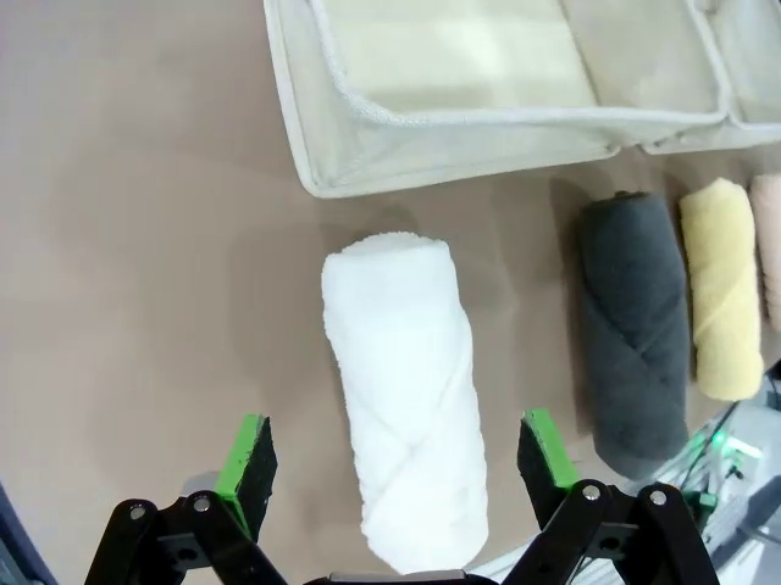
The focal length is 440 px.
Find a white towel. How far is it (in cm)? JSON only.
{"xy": [403, 425], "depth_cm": 23.0}
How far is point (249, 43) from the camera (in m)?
0.264
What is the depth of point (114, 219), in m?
0.246
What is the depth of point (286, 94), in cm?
26.7
